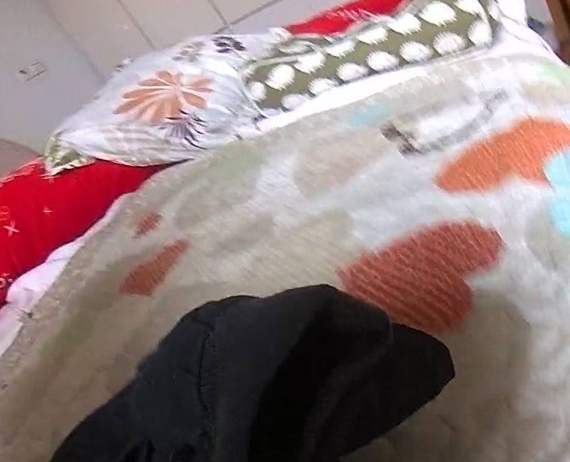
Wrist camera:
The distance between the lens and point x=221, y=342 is 11.9 cm.
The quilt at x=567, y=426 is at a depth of 12.6 cm.
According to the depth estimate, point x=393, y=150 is 38.2 cm from the camera.
